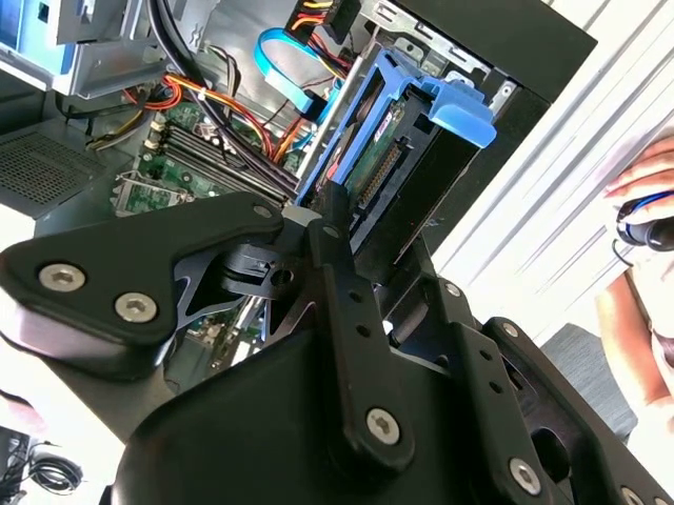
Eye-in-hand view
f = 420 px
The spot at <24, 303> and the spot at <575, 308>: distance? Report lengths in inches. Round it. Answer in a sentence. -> Between the spot at <24, 303> and the spot at <575, 308>, the distance is 22 inches.
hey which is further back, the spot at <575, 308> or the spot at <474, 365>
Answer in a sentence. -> Comparing how far the spot at <575, 308> and the spot at <474, 365> are from the camera, the farther is the spot at <575, 308>.
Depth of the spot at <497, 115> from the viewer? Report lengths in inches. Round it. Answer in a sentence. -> In this image, the depth of the spot at <497, 115> is roughly 9 inches.
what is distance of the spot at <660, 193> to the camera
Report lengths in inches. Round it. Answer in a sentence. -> In this image, the depth of the spot at <660, 193> is roughly 15 inches.
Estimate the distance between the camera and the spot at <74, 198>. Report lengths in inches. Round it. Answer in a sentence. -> Relative to the camera, the spot at <74, 198> sits at a depth of 14 inches.
